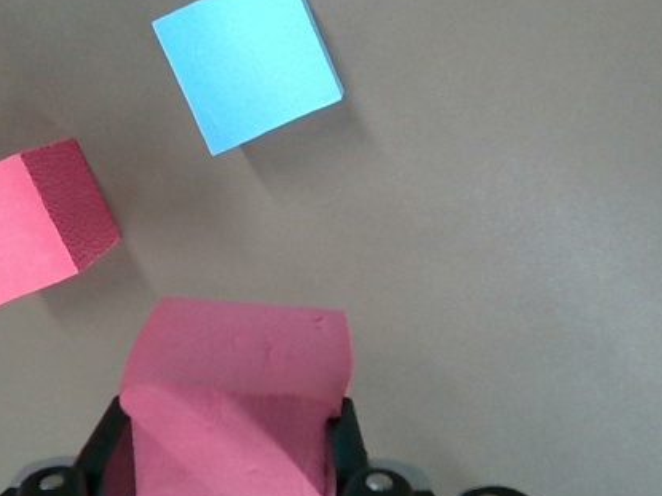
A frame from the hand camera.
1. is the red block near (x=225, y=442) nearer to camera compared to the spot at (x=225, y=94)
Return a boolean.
True
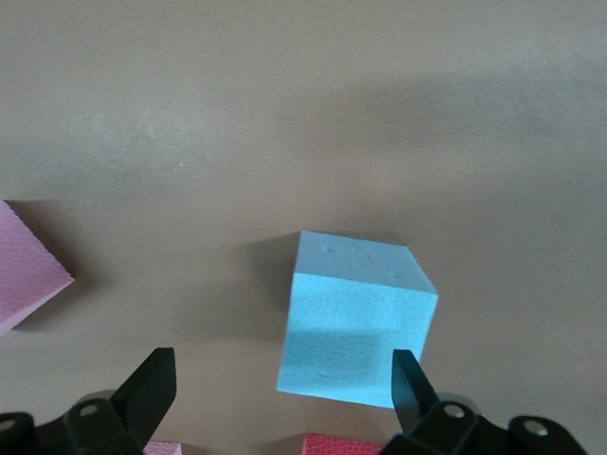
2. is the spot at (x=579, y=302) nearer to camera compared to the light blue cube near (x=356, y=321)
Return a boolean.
False
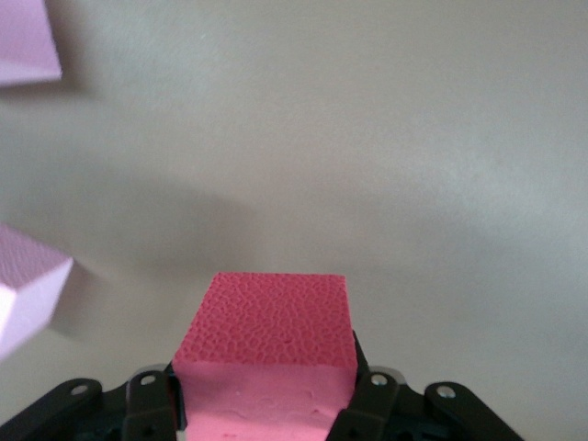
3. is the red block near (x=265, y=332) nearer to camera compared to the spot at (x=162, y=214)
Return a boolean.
True
